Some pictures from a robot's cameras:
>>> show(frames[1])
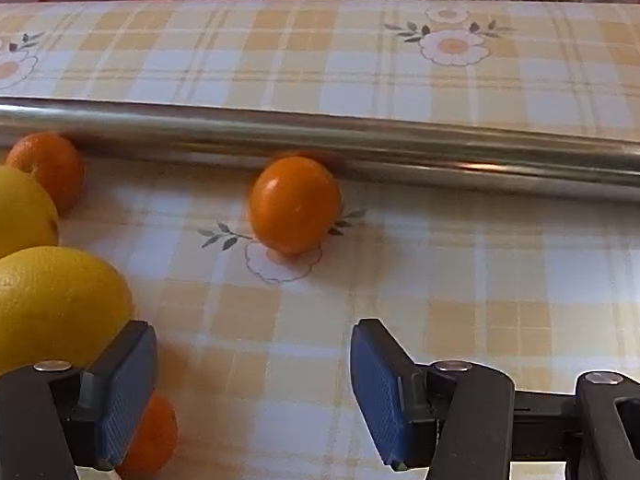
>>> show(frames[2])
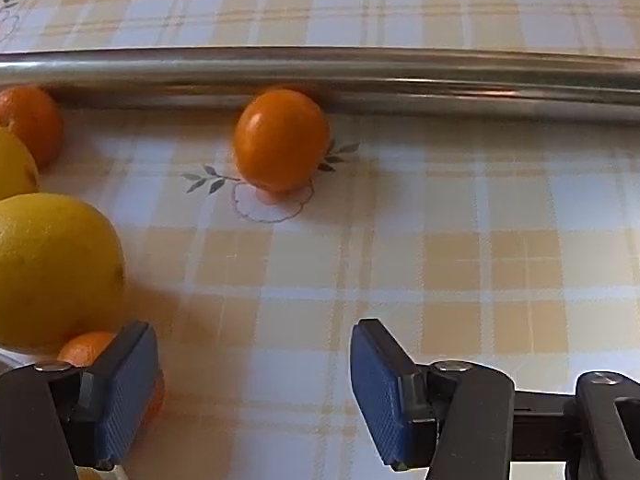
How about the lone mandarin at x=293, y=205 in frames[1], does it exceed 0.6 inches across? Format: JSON {"answer": true}
